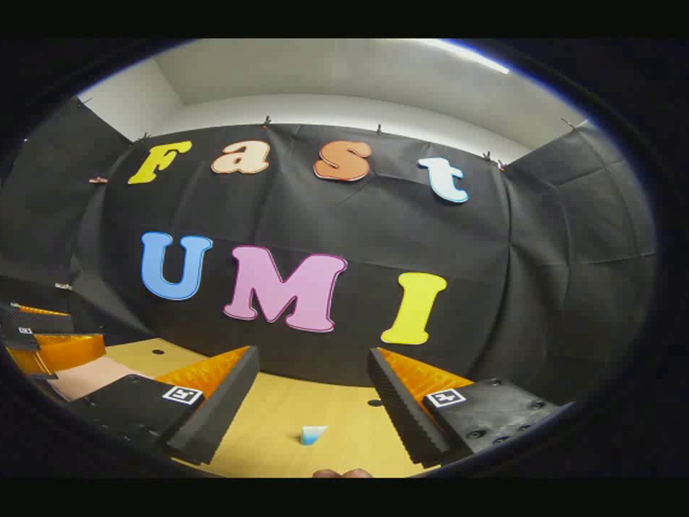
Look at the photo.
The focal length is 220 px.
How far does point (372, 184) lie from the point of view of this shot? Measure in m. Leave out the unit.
0.686
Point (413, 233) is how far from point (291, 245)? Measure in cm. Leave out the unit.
39.1
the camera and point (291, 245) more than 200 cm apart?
no
